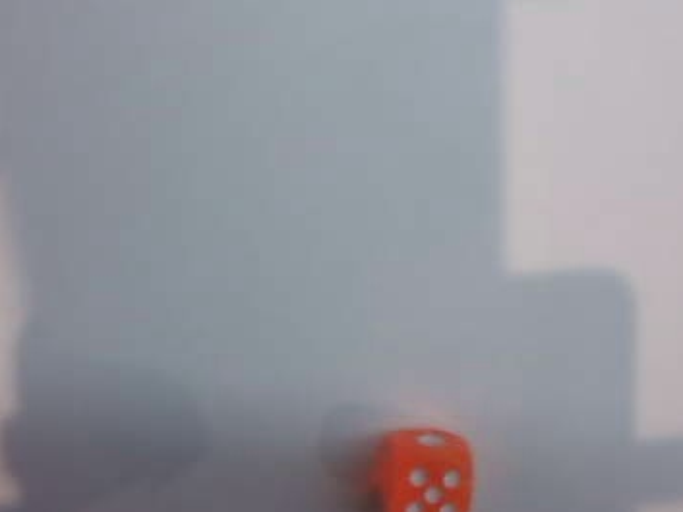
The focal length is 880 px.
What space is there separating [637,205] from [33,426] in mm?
97

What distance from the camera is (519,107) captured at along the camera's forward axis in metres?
0.132

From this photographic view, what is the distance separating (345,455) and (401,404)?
0.012m

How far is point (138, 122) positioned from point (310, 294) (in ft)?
0.115

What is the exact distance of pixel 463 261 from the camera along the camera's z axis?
0.444 feet

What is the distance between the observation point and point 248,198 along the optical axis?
0.432 ft

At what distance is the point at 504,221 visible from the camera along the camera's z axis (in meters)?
0.135

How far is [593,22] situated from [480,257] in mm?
40

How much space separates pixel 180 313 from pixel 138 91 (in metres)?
0.033

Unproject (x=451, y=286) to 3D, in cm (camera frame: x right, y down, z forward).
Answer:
(1.7, 0.5, 13.6)

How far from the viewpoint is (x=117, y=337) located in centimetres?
13.4

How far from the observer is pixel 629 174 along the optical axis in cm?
13.5

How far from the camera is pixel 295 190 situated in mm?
132

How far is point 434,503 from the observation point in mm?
129

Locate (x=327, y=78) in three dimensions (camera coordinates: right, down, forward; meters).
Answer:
(-0.002, -0.026, 0.130)

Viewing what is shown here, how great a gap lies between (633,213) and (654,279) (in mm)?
12

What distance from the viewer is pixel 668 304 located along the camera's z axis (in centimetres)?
13.9

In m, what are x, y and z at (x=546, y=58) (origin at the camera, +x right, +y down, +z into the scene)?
(0.031, -0.030, 0.131)
